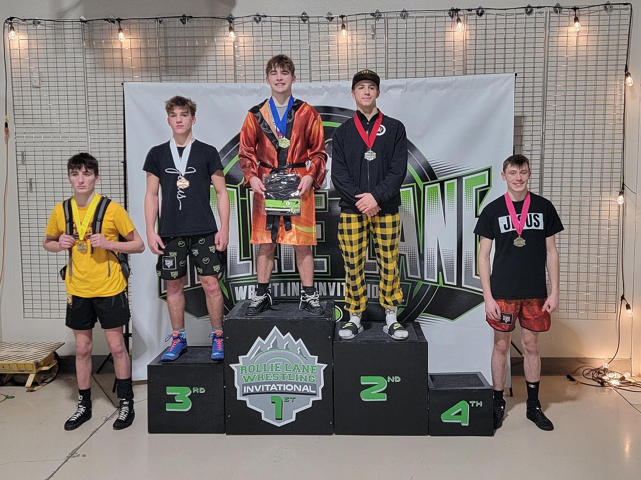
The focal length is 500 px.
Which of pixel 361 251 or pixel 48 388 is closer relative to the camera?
pixel 361 251

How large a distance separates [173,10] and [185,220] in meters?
2.00

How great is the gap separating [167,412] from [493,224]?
2.39 metres

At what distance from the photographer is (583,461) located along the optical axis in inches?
110

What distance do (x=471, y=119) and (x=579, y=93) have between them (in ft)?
3.24

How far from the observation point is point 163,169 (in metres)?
3.35

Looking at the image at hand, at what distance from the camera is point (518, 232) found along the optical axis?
310 centimetres

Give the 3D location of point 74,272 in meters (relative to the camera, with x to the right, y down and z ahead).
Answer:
(-1.55, 0.20, 3.16)

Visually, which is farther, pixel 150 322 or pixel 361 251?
pixel 150 322

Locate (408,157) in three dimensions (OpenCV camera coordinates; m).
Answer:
(0.68, -0.64, 3.89)

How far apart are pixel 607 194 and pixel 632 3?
1.47 m

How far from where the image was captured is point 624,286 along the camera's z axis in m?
4.04

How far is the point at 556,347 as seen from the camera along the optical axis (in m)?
4.15

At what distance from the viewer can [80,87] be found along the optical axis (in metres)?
4.18

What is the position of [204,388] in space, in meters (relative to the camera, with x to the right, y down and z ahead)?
(-0.74, 0.95, 3.18)

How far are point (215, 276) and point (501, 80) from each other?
2.51 m

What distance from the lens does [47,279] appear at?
14.2ft

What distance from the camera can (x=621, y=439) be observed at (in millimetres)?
3033

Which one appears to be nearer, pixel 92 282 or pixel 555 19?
pixel 92 282

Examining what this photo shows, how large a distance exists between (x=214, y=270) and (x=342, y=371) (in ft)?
3.51

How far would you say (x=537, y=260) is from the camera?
10.2 feet
